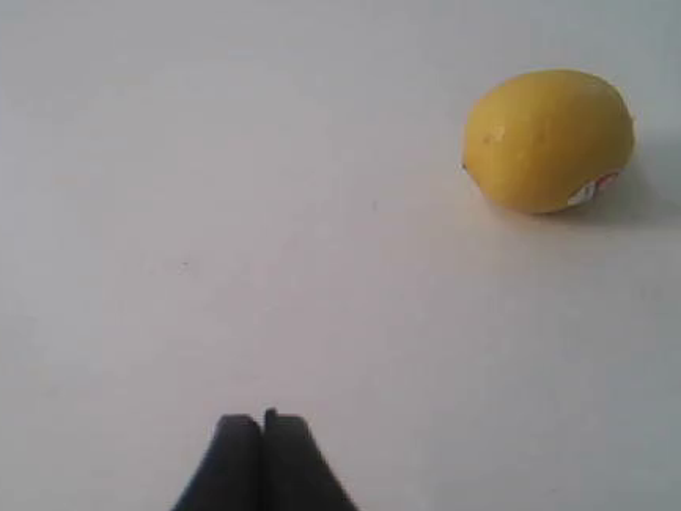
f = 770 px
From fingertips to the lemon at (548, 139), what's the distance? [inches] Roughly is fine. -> 8
